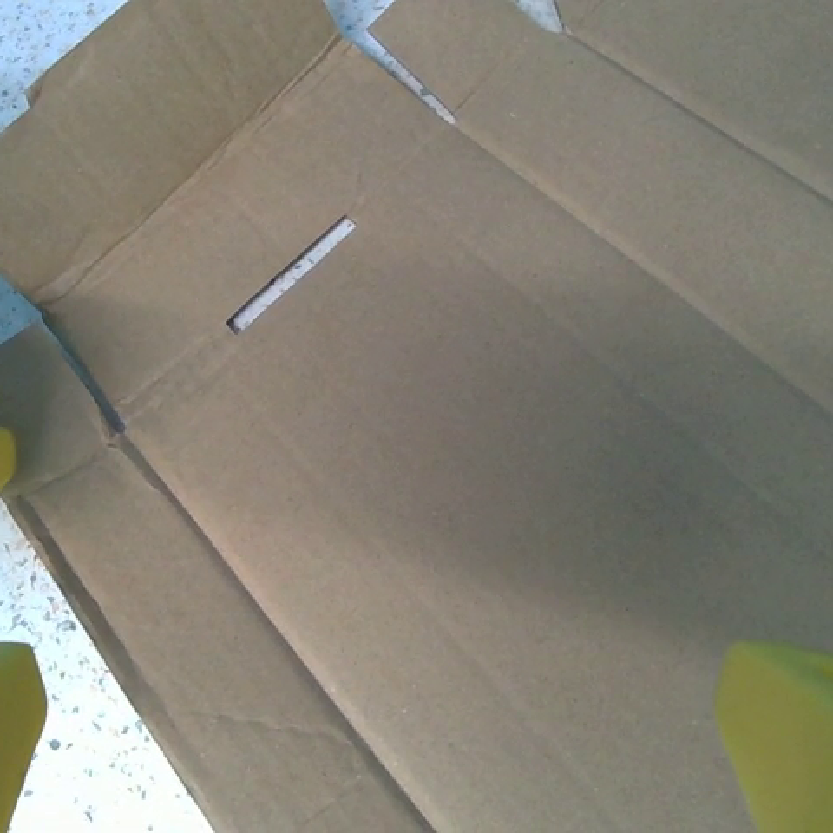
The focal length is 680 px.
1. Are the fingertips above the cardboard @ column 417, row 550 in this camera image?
no
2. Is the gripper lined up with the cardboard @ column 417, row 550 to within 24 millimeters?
no
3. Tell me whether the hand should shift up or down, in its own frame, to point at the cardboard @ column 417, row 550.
down
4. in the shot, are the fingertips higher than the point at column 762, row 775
yes
